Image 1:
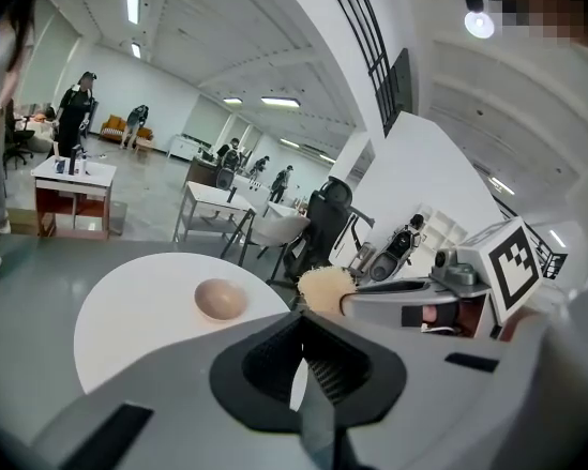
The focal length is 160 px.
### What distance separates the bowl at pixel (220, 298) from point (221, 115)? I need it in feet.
Estimated: 20.4 ft.

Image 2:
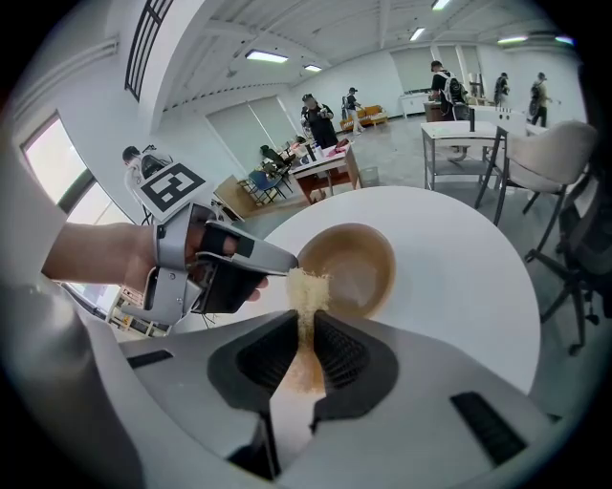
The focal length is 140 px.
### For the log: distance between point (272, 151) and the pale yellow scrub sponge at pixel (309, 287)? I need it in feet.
Looks like 14.8 ft.

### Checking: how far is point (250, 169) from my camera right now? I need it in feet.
Maybe 10.9 ft.

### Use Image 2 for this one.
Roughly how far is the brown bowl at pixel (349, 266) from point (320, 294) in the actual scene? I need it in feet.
0.3 ft

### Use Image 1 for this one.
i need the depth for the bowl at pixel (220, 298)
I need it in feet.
Roughly 1.2 ft.

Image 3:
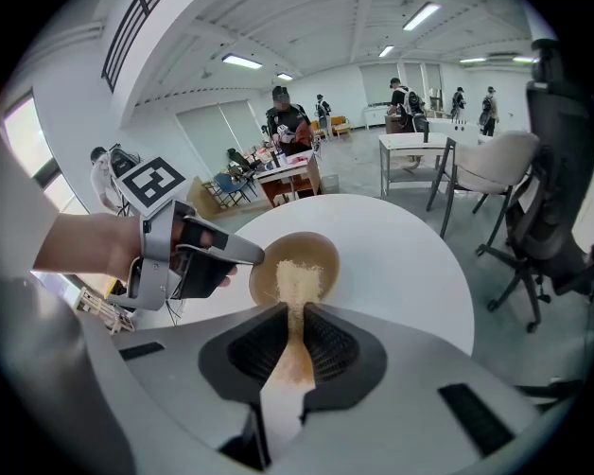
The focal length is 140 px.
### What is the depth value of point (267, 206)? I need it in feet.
It's about 6.7 ft away.

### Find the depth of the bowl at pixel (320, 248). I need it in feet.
0.6 ft from the camera.

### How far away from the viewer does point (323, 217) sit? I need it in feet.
1.0 ft, roughly.

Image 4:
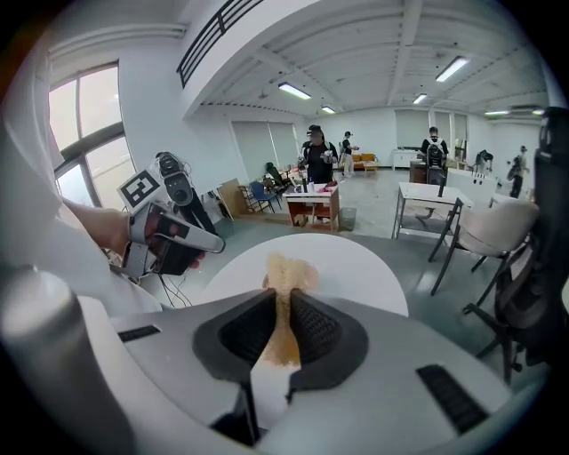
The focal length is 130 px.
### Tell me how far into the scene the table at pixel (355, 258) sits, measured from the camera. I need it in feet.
1.1 ft.

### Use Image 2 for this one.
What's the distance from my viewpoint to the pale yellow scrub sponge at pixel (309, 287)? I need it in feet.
That's 0.4 ft.

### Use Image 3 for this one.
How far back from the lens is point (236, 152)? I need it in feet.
About 11.7 ft from the camera.

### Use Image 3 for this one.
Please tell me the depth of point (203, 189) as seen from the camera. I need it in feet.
The camera is 8.7 ft from point (203, 189).

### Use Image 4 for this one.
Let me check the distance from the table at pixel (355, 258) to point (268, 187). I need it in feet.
roughly 12.5 ft

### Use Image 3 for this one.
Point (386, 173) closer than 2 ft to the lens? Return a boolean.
false

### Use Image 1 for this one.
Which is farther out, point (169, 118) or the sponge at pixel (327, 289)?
I'd go with point (169, 118).

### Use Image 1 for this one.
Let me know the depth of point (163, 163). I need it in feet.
Roughly 11.8 ft from the viewpoint.

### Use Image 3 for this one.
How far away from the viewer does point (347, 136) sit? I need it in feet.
Roughly 13.3 ft from the viewpoint.

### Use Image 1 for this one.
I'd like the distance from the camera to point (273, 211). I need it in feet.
About 7.9 ft.

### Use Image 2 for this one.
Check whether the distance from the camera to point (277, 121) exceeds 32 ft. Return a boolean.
false

